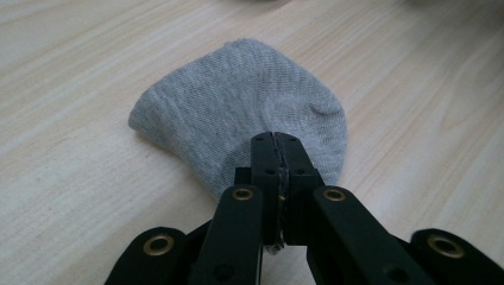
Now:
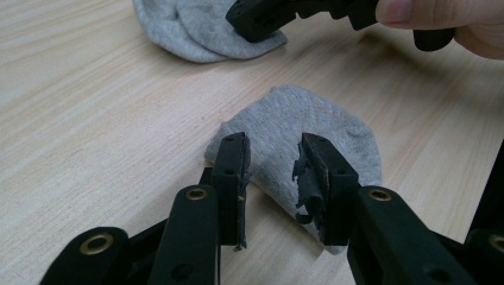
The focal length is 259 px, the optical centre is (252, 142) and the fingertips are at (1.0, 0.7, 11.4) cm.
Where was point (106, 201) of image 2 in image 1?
[94, 203]
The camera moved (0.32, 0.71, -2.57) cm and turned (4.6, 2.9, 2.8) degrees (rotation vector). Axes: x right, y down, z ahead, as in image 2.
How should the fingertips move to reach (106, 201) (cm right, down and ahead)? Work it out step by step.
Same point in image 1: (94, 203)
Lens distortion: small
Without the rotation = (94, 203) rotated by (-4.6, -2.9, -2.8) degrees = (75, 236)
Shift in y = 236 - 201 = 35 px
Pixels from centre = 236 - 142 = 94 px
Depth = (focal length · move down - pixels from centre · move ahead) / shift = (259 · 0.71 - 94 · (-2.57)) / 35 = (183.89 - (-241.58)) / 35 = 425.47 / 35 = 12.2 cm
Right of the camera = (x - centre x) · depth / focal length = (106 - 252) · 12.2 / 259 = -6.9 cm
Down from the camera = (y - centre y) · depth / focal length = (201 - 142) · 12.2 / 259 = 2.8 cm
From the fingertips = (right, down, depth) - fingertips = (-6.9, 2.8, 12.2) - (1.0, 0.7, 11.4) = (-7.9, 2.1, 0.8) cm
Between the fingers? no
